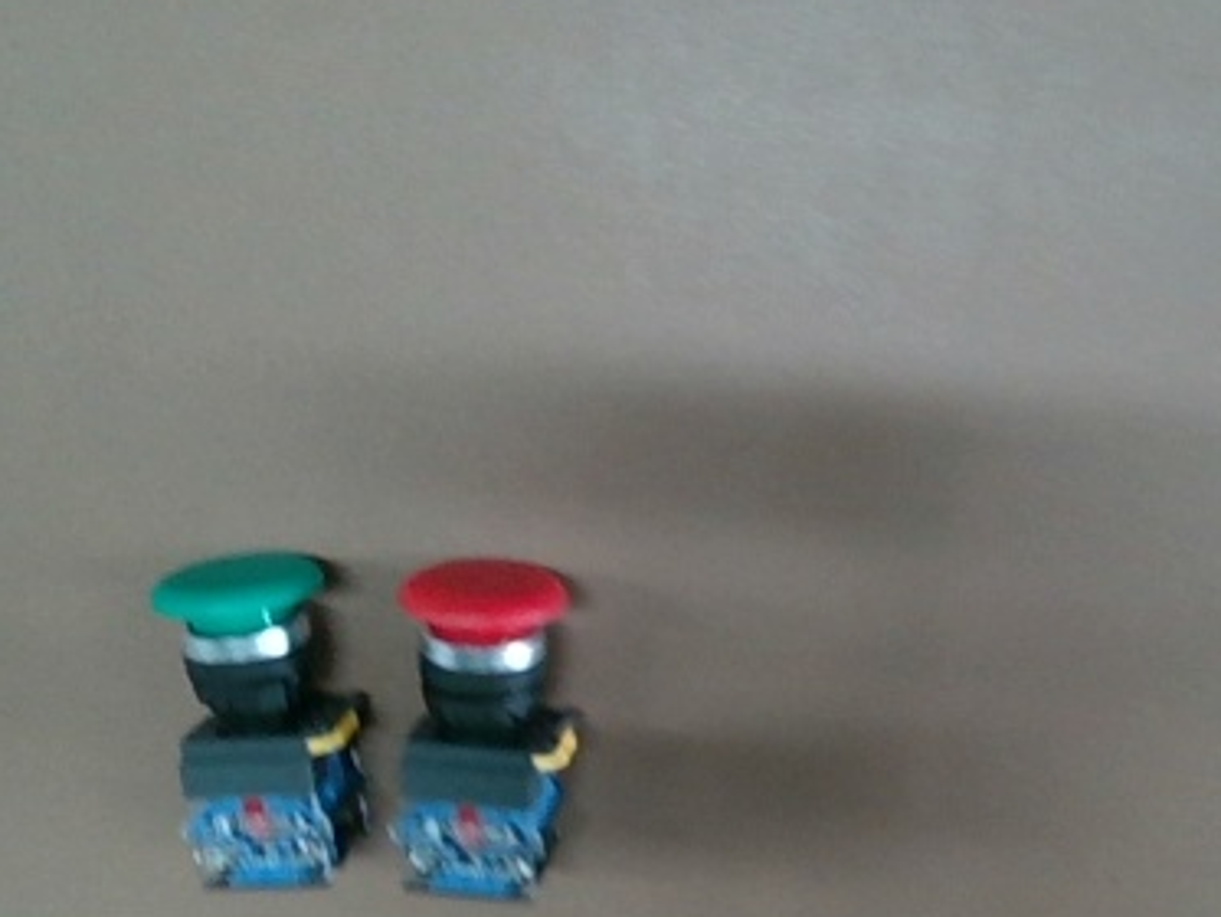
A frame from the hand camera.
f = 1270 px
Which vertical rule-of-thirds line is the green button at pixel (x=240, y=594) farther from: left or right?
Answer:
Right
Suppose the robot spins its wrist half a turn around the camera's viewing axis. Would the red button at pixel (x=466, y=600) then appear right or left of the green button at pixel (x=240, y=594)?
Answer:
Left
